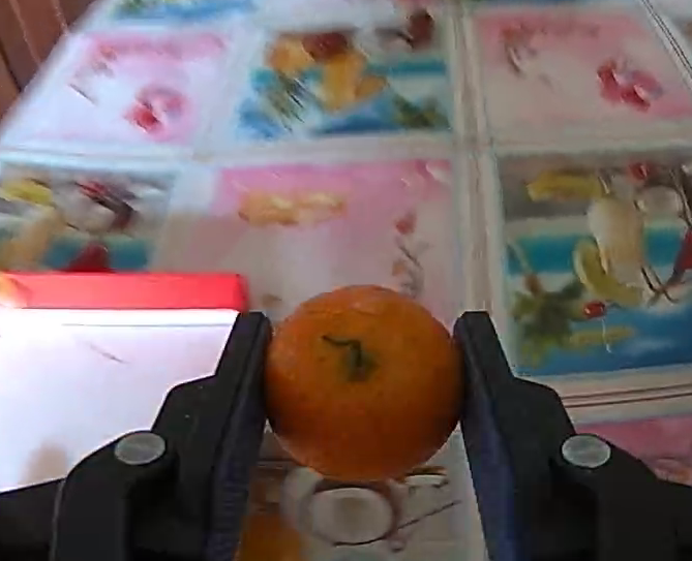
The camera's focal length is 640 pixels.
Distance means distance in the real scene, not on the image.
**Can you measure the spot at <342, 340> to the spot at <501, 475>?**
About 3.4 centimetres

**Which of the spot at <342, 340> and the spot at <592, 526> is at the front, depth-wise?**
The spot at <592, 526>

**What distance separates the spot at <582, 266> from the camera?**
About 26.1 centimetres

